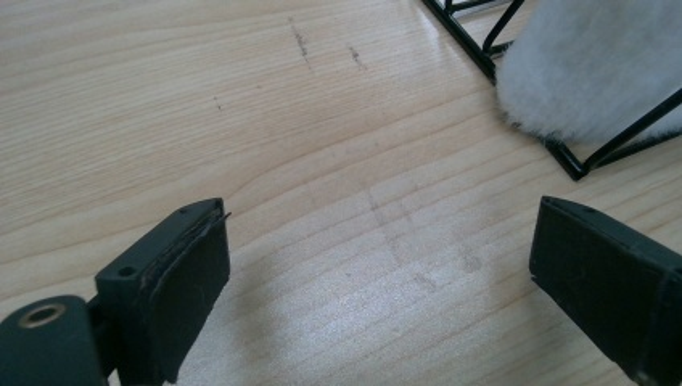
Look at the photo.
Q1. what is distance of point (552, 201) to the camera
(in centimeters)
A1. The depth is 8.6 centimeters.

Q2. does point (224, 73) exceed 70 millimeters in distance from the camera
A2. yes

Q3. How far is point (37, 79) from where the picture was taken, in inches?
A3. 6.4 inches from the camera.

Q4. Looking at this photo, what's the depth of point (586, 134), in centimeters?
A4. I'd say 12.4 centimeters.

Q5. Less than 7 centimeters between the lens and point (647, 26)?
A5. no

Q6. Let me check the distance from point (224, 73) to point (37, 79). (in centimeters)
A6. roughly 9.0 centimeters

